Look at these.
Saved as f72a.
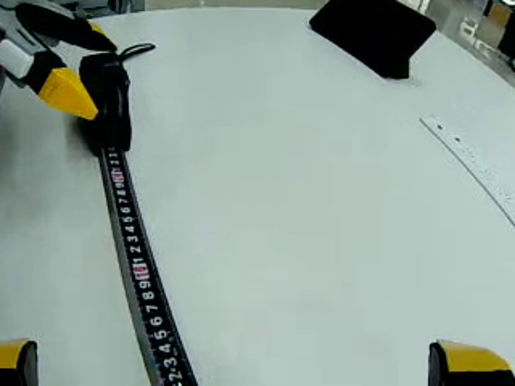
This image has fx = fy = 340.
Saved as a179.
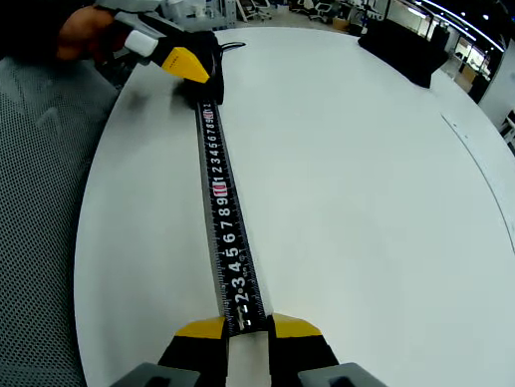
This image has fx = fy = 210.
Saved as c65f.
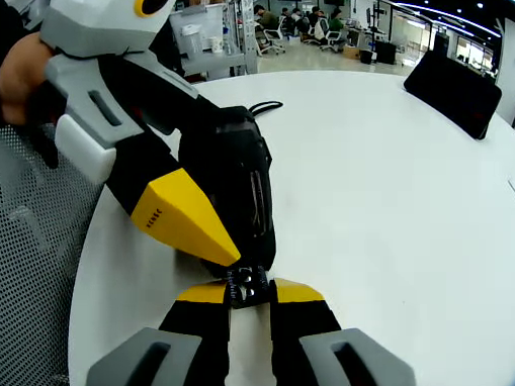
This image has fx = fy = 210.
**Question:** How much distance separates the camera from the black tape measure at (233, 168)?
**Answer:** about 10 centimetres

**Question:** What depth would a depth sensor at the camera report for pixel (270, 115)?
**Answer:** about 28 centimetres

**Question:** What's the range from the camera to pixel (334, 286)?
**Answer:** about 12 centimetres

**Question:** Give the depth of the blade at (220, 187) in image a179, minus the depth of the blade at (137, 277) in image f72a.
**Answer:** -6 centimetres

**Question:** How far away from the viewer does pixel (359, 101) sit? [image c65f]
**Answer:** about 31 centimetres

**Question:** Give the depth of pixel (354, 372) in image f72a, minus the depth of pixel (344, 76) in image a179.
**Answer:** -8 centimetres

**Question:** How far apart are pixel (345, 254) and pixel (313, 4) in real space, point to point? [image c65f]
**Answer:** about 598 centimetres

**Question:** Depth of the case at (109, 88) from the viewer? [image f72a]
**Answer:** about 28 centimetres

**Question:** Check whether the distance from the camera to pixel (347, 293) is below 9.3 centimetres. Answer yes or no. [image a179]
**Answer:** no

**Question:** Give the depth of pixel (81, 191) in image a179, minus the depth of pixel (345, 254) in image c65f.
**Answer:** 5 centimetres

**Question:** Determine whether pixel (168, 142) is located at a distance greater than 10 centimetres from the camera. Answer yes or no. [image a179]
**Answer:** yes

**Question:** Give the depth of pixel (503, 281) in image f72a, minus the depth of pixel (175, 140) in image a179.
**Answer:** 9 centimetres

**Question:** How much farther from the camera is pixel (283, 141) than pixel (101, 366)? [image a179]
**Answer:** about 12 centimetres

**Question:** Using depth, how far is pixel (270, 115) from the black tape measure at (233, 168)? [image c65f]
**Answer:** about 21 centimetres

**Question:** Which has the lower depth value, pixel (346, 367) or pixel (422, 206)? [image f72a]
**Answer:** pixel (346, 367)

